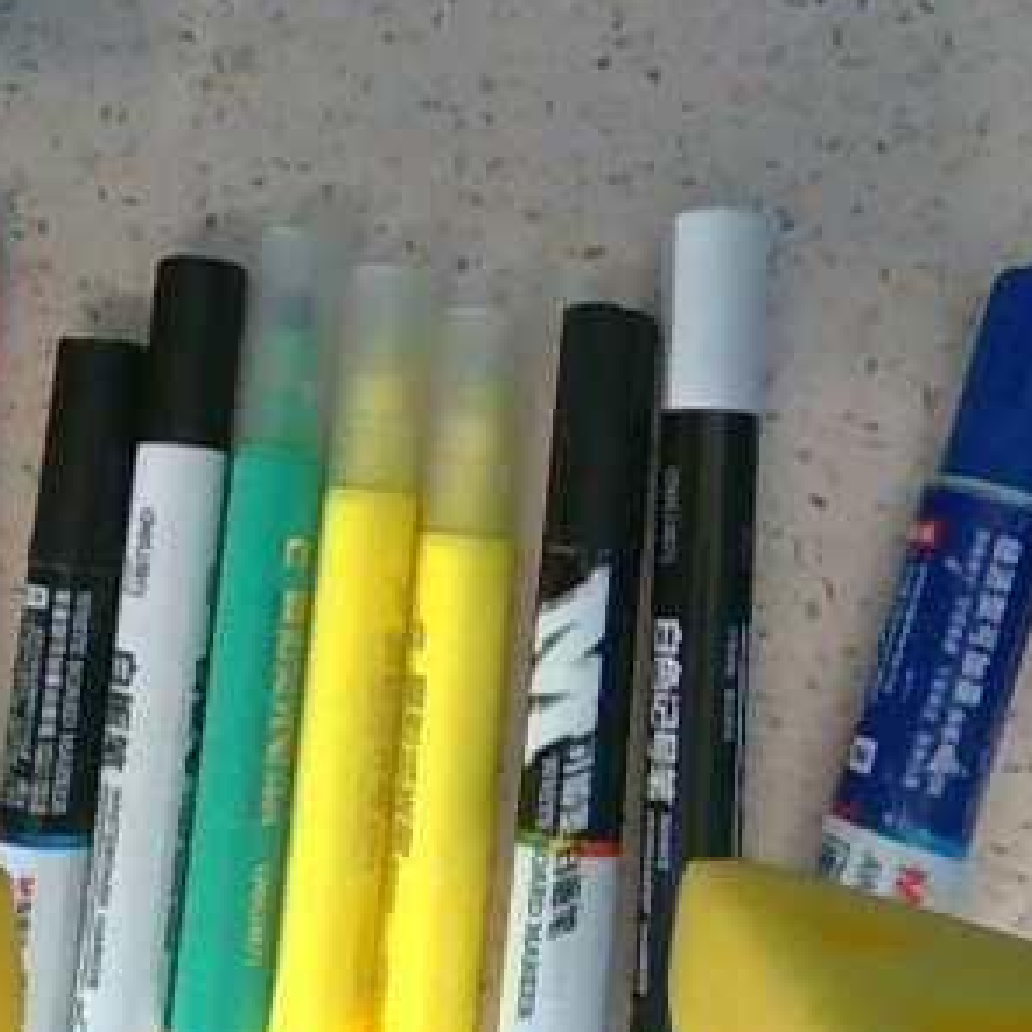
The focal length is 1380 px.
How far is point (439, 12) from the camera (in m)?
0.233
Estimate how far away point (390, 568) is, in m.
0.212
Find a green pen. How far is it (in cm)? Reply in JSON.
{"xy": [250, 725], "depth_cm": 21.3}
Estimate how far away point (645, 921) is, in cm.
19.8
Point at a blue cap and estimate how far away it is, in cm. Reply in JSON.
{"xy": [1026, 383], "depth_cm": 19.4}
